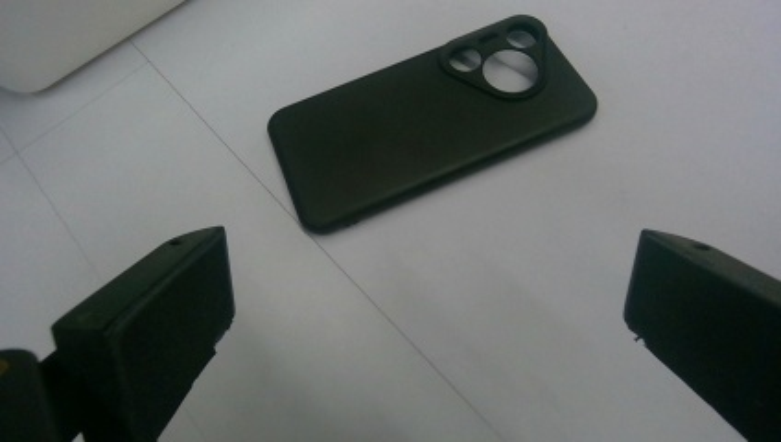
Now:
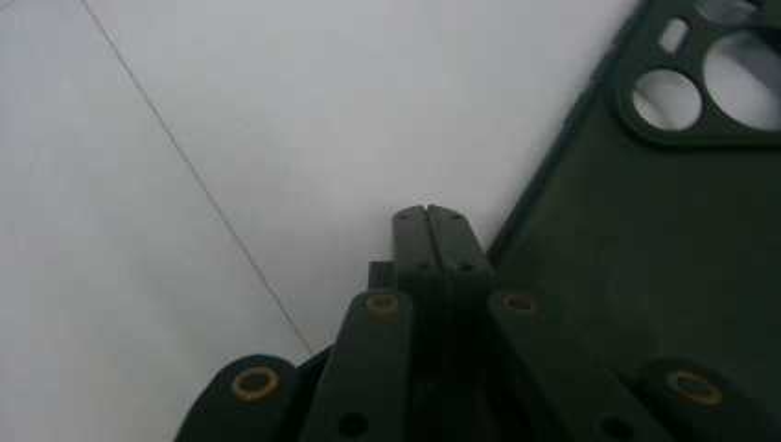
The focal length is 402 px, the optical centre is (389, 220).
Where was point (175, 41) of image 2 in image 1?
[215, 89]
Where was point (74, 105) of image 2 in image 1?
[162, 127]
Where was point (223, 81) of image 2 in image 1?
[243, 105]
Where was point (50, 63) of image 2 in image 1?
[147, 108]
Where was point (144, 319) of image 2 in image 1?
[209, 225]
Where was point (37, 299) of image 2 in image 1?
[149, 224]
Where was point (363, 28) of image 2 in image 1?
[315, 71]
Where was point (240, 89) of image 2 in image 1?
[252, 107]
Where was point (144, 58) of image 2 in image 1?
[199, 99]
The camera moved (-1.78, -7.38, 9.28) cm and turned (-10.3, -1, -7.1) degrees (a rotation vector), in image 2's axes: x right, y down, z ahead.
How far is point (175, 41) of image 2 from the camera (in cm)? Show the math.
In image 1: (215, 89)
Lens distortion: small
With the camera's turn undone = (215, 89) rotated by (10.3, 1, 7.1) degrees = (232, -18)
Parallax in y = -18 - 41 = -59 px
Pixels from centre = -18 - 220 = -238 px
Depth = (focal length * move down - pixels from centre * move ahead) / parallax = (402 * (-7.38) - (-238) * 9.28) / (-59) = (-2966.76 - (-2208.64)) / (-59) = -758.12 / (-59) = 12.8 cm
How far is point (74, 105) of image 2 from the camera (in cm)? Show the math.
In image 1: (162, 127)
Lens distortion: small
With the camera's turn undone = (162, 127) rotated by (10.3, 1, 7.1) degrees = (175, 19)
Parallax in x = 175 - 74 = 101 px
Pixels from centre = 175 - 389 = -214 px
Depth = (focal length * move right - pixels from centre * move ahead) / parallax = (402 * (-1.78) - (-214) * 9.28) / 101 = (-715.56 - (-1985.92)) / 101 = 1270.36 / 101 = 12.6 cm
